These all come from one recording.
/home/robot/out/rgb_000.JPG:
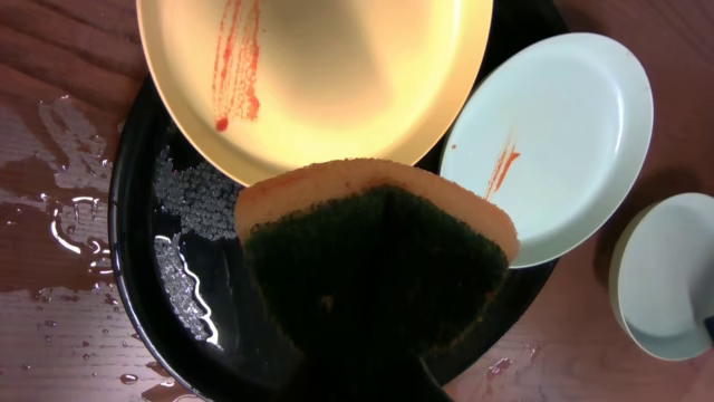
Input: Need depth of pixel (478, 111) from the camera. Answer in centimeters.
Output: 25.4 centimetres
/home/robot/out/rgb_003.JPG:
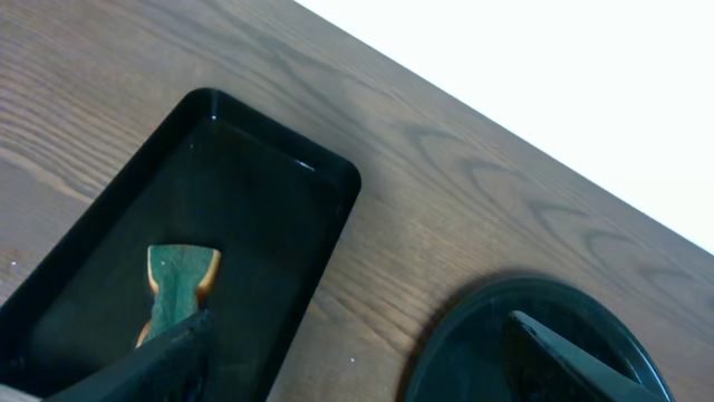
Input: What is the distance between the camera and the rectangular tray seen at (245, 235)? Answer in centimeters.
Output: 34.7 centimetres
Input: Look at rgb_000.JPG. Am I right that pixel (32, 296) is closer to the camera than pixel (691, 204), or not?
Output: yes
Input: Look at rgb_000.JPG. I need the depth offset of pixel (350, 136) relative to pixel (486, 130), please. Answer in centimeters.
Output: -4.3 centimetres
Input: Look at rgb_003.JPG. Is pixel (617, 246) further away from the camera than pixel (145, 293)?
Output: yes
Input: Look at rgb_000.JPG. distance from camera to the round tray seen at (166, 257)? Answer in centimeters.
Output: 21.4 centimetres
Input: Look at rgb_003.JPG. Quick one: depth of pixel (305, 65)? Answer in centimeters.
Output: 45.3 centimetres
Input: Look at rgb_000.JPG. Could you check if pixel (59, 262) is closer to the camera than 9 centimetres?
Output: no
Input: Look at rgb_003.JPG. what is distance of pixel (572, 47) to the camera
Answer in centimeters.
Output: 39.9 centimetres
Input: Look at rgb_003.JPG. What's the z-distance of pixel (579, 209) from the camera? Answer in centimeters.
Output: 52.2 centimetres
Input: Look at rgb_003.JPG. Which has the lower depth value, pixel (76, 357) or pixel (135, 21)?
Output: pixel (76, 357)
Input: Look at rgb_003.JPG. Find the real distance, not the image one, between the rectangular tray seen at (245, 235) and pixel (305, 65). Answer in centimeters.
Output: 23.2 centimetres
